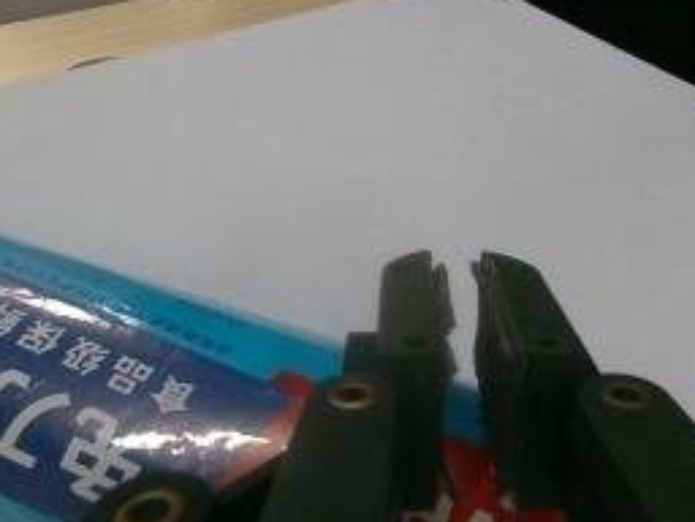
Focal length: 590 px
When the label located at (58, 381) and the surface at (555, 507) are compared by distance to the camera, the closer is the surface at (555, 507).
When the surface at (240, 207) and the surface at (452, 36) are compared by distance to the camera, the closer is the surface at (240, 207).
When the surface at (623, 69) and the surface at (61, 311) are compared by distance to the camera, the closer is the surface at (61, 311).
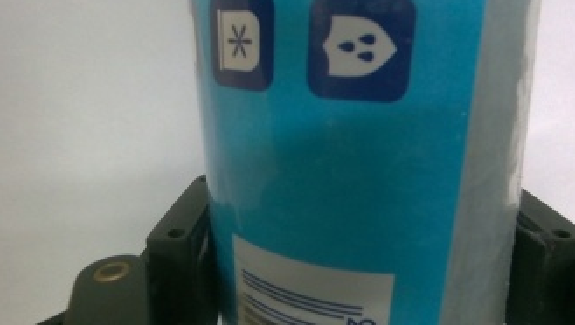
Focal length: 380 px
When the blue roll located at (352, 189) and the surface at (103, 173) are compared by distance to the camera, the closer is the blue roll located at (352, 189).
When the surface at (110, 56) and the surface at (345, 140) are compared by distance to the camera, the closer is the surface at (345, 140).
When the surface at (450, 308) and the surface at (140, 205) are compared by distance to the camera, the closer is the surface at (450, 308).
